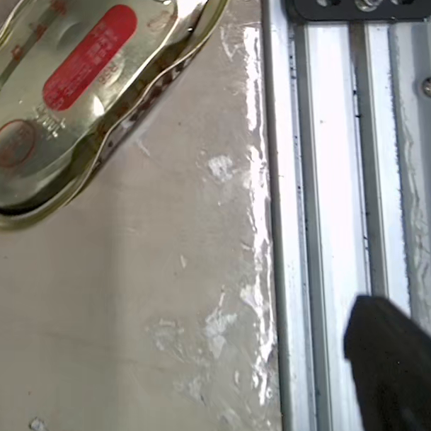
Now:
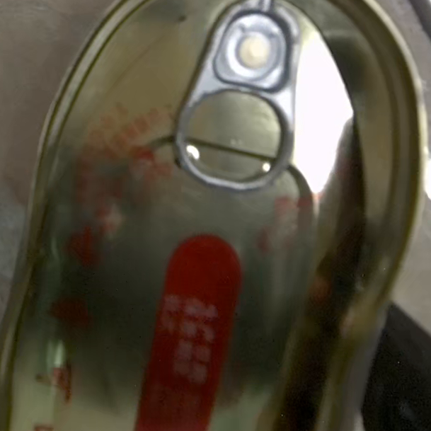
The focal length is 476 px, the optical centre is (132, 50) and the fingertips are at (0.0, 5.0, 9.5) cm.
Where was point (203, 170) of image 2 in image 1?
out of view
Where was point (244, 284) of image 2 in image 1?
[134, 35]
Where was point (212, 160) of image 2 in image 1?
out of view
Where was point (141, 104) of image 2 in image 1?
out of view
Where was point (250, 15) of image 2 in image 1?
out of view
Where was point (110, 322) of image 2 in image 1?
[72, 19]
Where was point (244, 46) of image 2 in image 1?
out of view
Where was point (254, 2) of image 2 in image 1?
out of view
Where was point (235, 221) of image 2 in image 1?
[143, 9]
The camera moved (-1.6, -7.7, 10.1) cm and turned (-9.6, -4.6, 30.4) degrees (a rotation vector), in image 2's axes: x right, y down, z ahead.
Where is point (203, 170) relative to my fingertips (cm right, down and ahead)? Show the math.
Same point in image 1: out of view, so can't triangulate
Depth ≈ 8.2 cm
Right of the camera ≈ 1.2 cm
Down from the camera ≈ 1.9 cm
From the fingertips = (right, down, depth) - fingertips = (1.2, 1.9, 8.2) - (0.0, 5.0, 9.5) = (1.2, -3.1, -1.3) cm
Between the fingers? no
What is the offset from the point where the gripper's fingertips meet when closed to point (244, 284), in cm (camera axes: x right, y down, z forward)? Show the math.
Same point in image 1: (134, 35)
Lens distortion: small
Without the rotation = (134, 35) rotated by (9.6, 4.6, -30.4) degrees = (142, -51)
Disparity in y = -51 - 284 = -335 px
Pixels from centre = -51 - 50 = -101 px
Depth = (focal length × move down - pixels from centre × move ahead) / disparity = (476 × (-7.7) - (-101) × 10.1) / (-335) = (-3665.2 - (-1020.1)) / (-335) = -2645.1 / (-335) = 7.9 cm
Right of the camera ≈ 1.9 cm
Down from the camera ≈ 3.7 cm
From the fingertips = (right, down, depth) - fingertips = (1.9, 3.7, 7.9) - (0.0, 5.0, 9.5) = (1.9, -1.3, -1.6) cm
Between the fingers? no
